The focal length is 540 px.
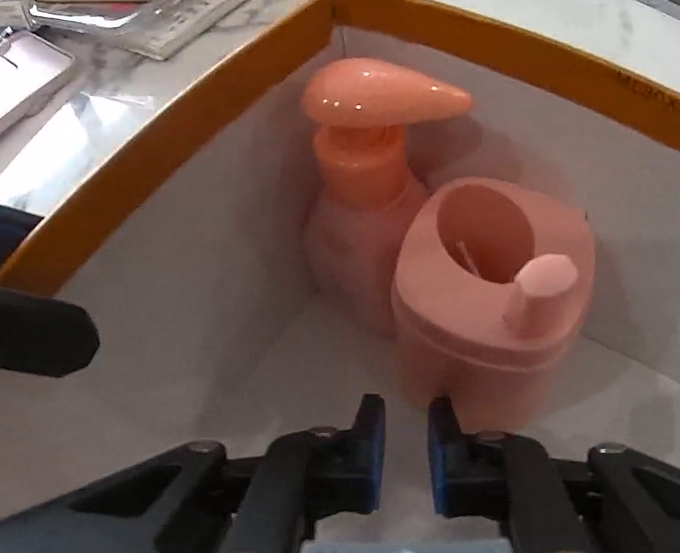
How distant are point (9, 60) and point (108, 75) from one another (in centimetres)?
13.1

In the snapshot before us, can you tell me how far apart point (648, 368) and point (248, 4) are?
14.67 inches

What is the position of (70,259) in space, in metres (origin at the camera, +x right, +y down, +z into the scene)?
(-0.068, -0.004, 0.125)

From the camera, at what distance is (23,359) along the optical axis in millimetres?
100

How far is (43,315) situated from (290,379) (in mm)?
111

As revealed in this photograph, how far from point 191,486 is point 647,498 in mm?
69

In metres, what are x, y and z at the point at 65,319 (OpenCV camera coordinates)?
(-0.058, 0.009, 0.104)

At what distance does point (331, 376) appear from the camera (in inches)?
7.71

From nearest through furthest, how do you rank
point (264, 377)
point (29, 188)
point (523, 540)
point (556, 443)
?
point (523, 540) < point (556, 443) < point (264, 377) < point (29, 188)

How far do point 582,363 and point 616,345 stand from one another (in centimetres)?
1.4

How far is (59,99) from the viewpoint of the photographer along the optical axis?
360 mm

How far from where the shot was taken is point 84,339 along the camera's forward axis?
0.354 feet

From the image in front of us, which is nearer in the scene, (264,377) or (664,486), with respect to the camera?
(664,486)

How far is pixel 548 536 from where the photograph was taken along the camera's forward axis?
0.199 ft

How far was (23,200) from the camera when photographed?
310 mm

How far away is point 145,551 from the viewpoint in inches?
2.42

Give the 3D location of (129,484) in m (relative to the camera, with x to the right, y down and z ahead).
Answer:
(-0.036, 0.034, 0.081)

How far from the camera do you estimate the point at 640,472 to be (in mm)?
73

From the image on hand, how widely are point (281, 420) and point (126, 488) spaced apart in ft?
0.374

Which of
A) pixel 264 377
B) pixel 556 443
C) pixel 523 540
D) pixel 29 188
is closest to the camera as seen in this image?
pixel 523 540

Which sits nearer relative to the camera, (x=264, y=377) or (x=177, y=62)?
(x=264, y=377)

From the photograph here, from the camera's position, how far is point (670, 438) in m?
0.156
